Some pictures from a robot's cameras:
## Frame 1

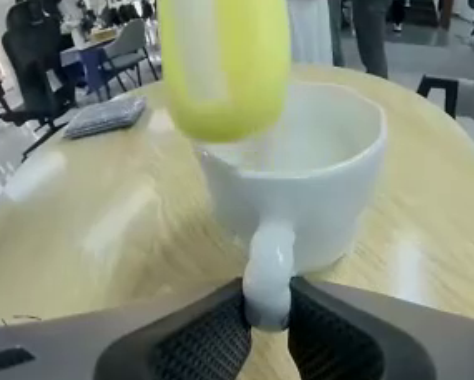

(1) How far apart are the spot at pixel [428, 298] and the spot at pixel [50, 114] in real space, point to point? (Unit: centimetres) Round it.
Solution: 223
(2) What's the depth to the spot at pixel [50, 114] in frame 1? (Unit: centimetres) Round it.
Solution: 165
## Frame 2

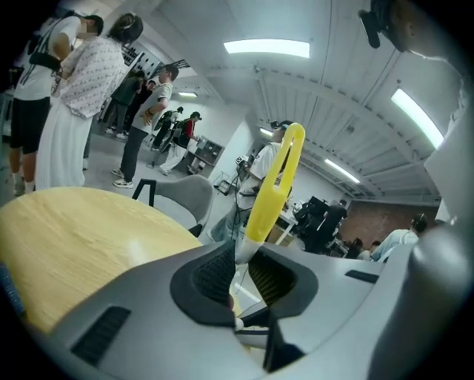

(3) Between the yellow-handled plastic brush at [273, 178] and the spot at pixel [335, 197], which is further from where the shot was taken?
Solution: spot at pixel [335, 197]
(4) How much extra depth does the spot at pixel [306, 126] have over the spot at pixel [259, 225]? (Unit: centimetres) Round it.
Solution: 247
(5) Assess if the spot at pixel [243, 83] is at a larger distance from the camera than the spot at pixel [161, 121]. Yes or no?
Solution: no
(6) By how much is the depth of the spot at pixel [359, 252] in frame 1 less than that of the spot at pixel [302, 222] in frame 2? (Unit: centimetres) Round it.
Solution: 195
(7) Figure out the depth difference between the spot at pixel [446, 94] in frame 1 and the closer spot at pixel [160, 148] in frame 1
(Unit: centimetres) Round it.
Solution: 28
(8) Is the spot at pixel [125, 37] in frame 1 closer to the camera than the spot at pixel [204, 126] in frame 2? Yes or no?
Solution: yes
